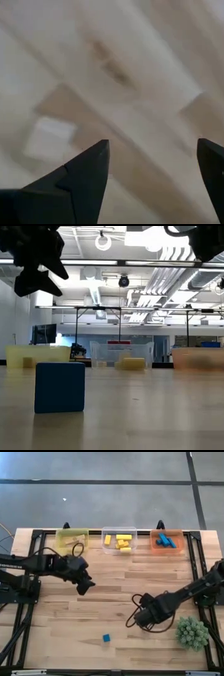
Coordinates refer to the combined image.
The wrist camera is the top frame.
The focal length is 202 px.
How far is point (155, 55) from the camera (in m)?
0.190
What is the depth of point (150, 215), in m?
0.236
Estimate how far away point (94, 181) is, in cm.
8.0
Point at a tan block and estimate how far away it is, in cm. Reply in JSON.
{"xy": [48, 138], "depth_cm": 19.2}
